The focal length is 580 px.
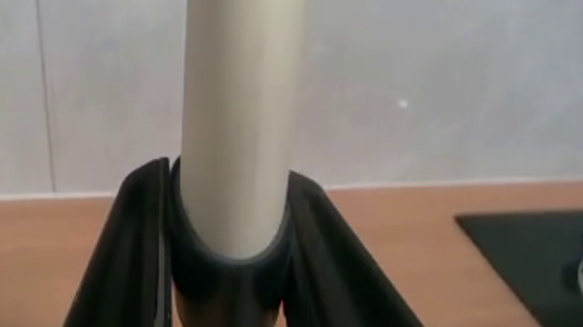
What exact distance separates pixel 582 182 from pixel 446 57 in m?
0.353

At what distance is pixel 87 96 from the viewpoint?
629 mm

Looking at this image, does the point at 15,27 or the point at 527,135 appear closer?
the point at 15,27

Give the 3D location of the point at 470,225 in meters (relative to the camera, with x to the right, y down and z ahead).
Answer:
(0.221, 0.081, 0.779)

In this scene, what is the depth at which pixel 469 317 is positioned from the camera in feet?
2.074

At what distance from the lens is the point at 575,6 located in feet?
2.456

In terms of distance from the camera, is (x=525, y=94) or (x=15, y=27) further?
(x=525, y=94)

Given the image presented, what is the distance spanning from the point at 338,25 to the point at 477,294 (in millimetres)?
333

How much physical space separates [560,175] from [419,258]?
1.095ft

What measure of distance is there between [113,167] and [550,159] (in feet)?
1.998

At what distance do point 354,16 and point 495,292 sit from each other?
13.47 inches

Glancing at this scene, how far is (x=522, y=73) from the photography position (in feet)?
2.569

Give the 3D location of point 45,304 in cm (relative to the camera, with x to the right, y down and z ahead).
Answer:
(-23.2, 13.3, 50.2)

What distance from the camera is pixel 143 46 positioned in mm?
617

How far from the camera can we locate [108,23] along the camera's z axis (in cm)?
59.1

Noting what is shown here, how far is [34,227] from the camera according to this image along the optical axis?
1.931 feet

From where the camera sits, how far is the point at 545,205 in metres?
0.870

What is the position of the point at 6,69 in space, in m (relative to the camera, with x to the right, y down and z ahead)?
(-0.308, -0.103, 0.584)

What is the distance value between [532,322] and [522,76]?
0.309m

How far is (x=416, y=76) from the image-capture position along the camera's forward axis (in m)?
0.740
